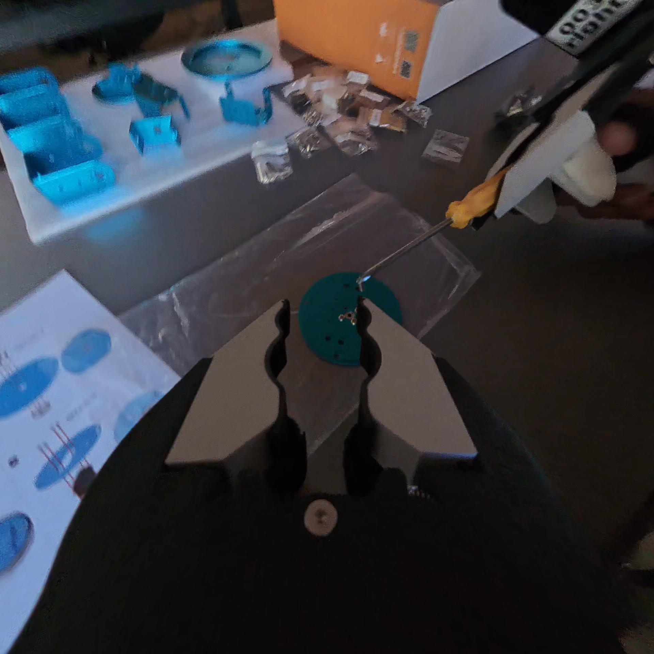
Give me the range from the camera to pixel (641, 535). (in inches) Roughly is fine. Pixel (641, 535) sits about 6 in away.
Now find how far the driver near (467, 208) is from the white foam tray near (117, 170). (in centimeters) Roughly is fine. 35 cm
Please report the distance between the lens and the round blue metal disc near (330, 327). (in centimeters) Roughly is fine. 21 cm from the camera.
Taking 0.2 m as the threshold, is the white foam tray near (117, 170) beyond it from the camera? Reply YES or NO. YES
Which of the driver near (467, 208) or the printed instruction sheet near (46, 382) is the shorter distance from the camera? Going with the driver.
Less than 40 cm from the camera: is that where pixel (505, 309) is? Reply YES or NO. YES
